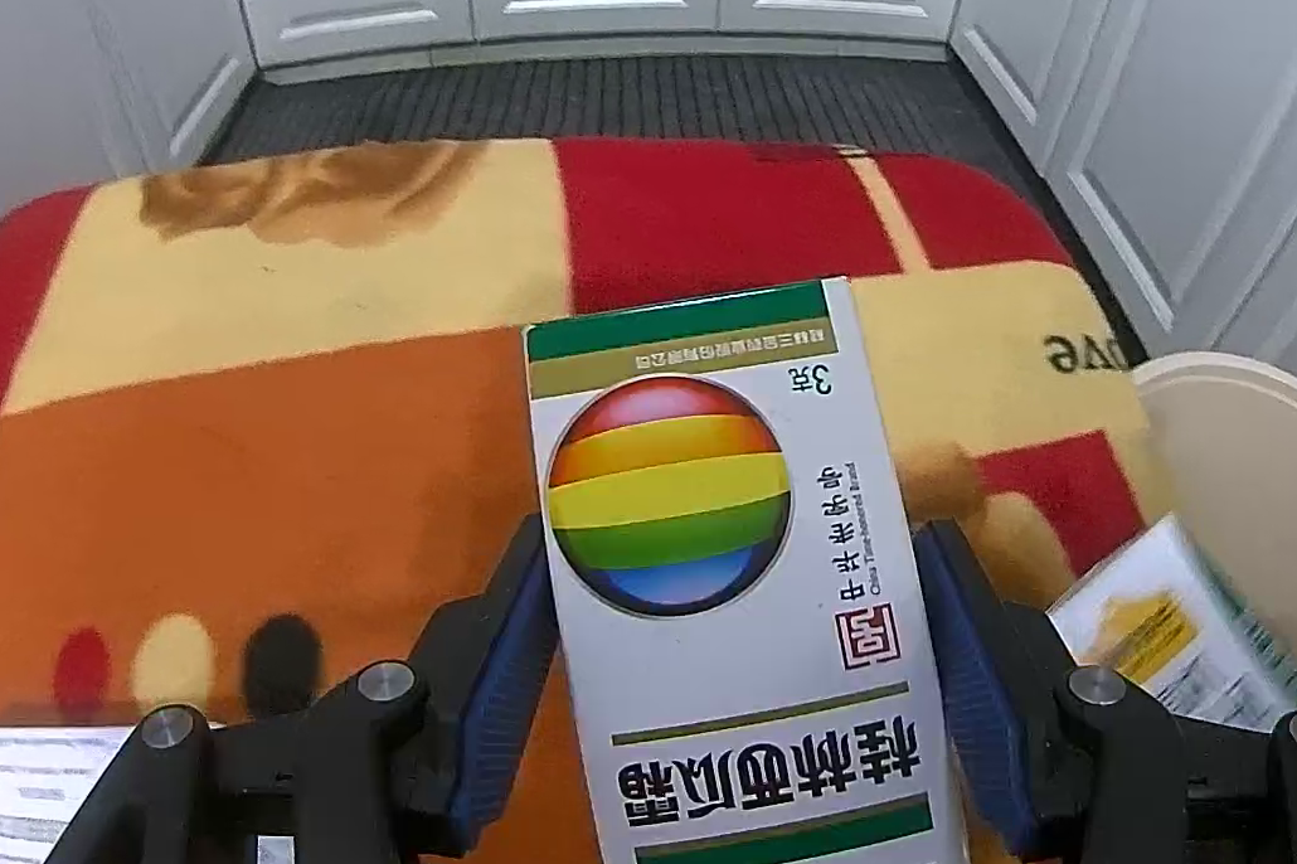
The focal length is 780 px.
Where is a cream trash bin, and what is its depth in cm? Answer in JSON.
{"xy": [1292, 503], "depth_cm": 38.8}
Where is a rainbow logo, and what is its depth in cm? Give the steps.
Location: (670, 496)
Edge pixels: (614, 387), (722, 602)
Apparent size = √((722 − 614)² + (602 − 387)²) = 241 px
Real size ≈ 3.3 cm
Distance = focal length × real size ÷ apparent size = 780 × 3.3 ÷ 241 = 10.7 cm
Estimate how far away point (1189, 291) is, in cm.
83.0
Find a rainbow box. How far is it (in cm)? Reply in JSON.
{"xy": [747, 644], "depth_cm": 9.6}
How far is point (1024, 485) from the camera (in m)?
0.23
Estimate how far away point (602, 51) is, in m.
1.38
